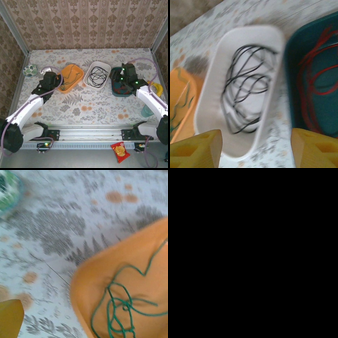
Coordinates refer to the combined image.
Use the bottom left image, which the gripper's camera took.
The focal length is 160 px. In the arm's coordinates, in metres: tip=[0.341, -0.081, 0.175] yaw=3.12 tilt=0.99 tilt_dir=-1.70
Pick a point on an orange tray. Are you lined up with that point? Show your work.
Orange tray: at (85, 288)
Where the gripper would land, going straight down: (88, 321)
Offset right in the picture: about -0.001 m
Offset up in the picture: about 0.053 m
Picture right, in the arm's axes = (cos(yaw), sin(yaw)) = (cos(3.12), sin(3.12)) = (-1.000, 0.022)
Picture up, in the arm's axes = (-sin(yaw), cos(yaw)) = (-0.022, -1.000)
Move = offset right * picture right + offset up * picture up = -0.001 * (-1.000, 0.022) + 0.053 * (-0.022, -1.000) = (0.000, -0.053) m
Target = tip + move = (0.341, -0.081) + (0.000, -0.053) = (0.341, -0.134) m
Distance to move = sqrt(0.000^2 + (-0.053)^2) = 0.053 m
Lined up (within 0.02 m)? 0.053 >= 0.02, so no
